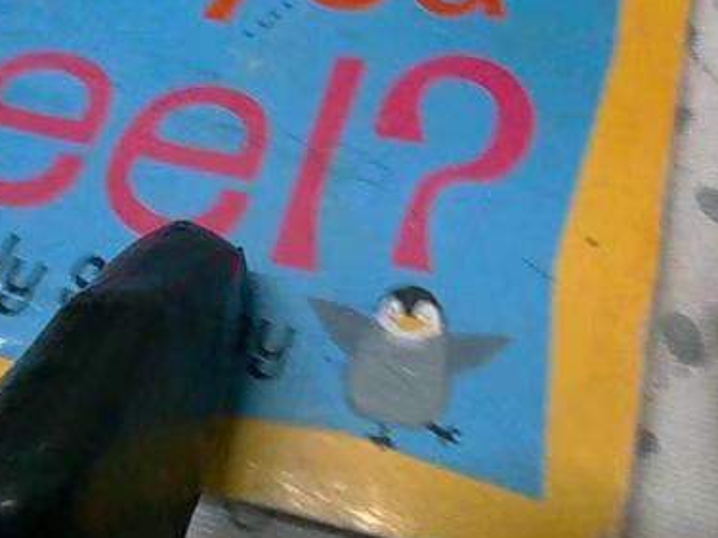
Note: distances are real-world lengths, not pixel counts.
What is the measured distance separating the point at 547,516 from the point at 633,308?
29 mm

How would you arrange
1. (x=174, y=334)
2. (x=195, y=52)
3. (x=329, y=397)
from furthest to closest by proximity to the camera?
(x=195, y=52)
(x=329, y=397)
(x=174, y=334)

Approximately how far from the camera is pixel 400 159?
11.1 cm

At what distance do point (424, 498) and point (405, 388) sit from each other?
0.014 m

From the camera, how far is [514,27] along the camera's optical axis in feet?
0.385

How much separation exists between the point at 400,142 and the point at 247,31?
0.105 ft

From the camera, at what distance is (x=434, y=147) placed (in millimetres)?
112

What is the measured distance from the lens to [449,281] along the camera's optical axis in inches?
4.07

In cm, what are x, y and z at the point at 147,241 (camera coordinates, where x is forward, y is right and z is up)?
(9.3, -2.4, 0.3)

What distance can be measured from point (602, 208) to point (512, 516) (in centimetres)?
4.2

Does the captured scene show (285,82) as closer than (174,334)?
No

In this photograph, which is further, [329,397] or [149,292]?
[329,397]

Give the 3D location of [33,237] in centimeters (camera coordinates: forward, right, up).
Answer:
(11.2, -4.5, 0.4)

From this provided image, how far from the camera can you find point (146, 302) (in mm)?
75

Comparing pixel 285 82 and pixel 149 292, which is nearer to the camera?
pixel 149 292

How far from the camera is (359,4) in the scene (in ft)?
0.403

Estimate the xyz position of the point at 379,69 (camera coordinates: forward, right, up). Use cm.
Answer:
(11.8, 0.3, 3.0)

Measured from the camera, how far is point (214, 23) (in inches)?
4.89

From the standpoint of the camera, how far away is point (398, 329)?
0.102m

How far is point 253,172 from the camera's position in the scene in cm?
11.4

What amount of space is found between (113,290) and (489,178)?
5.4cm

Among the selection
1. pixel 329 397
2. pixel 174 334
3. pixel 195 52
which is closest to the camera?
pixel 174 334

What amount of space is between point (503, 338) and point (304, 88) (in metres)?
0.049
